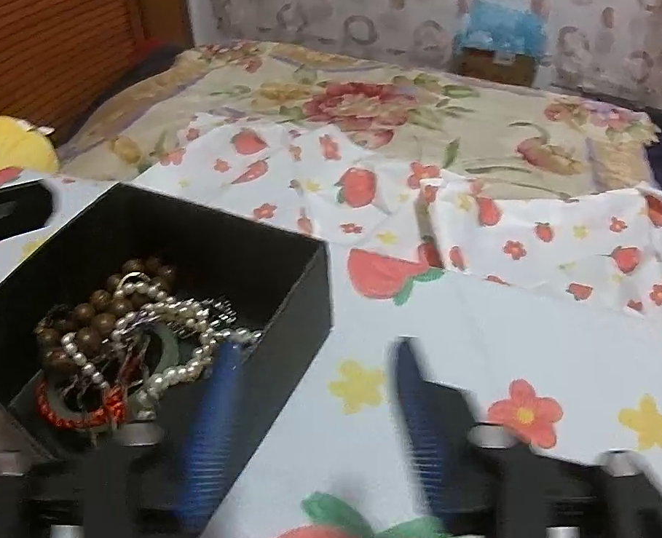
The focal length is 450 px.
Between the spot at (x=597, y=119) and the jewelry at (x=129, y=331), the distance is 1170 mm.
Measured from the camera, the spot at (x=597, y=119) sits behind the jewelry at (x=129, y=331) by 777 mm.
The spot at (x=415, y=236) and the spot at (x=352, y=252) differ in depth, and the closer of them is the spot at (x=352, y=252).
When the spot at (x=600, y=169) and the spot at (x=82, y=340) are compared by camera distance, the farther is the spot at (x=600, y=169).
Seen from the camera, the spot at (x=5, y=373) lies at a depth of 176 mm.
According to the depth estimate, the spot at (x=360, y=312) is 224 mm from the camera.
